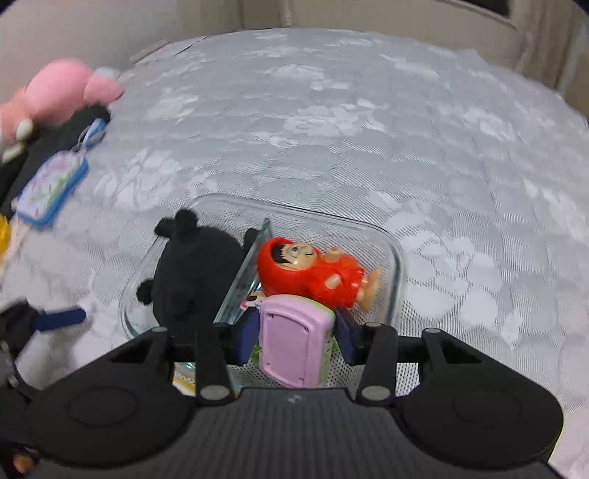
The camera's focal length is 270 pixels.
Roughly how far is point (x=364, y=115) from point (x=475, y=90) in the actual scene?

approximately 39.2 centimeters

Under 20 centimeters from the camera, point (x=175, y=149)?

no

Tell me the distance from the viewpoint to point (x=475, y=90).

approximately 48.0 centimeters

